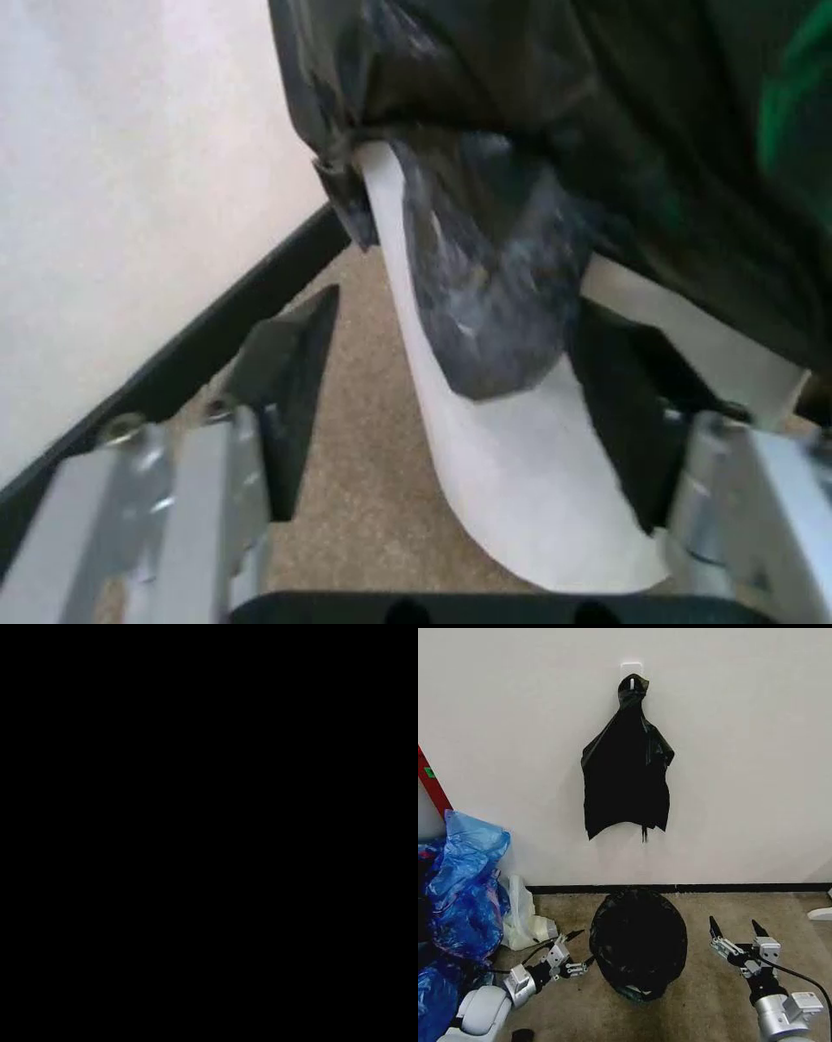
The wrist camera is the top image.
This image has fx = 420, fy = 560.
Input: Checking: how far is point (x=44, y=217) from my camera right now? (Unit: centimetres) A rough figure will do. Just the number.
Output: 30
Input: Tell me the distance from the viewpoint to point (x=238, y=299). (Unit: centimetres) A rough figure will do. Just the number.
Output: 44
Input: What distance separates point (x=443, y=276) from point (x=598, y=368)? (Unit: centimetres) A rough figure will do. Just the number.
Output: 5
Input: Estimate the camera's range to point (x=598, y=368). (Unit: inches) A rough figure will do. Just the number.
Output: 4
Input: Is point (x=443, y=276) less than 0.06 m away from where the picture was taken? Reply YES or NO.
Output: NO.
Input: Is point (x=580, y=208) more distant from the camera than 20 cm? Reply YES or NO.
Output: NO.
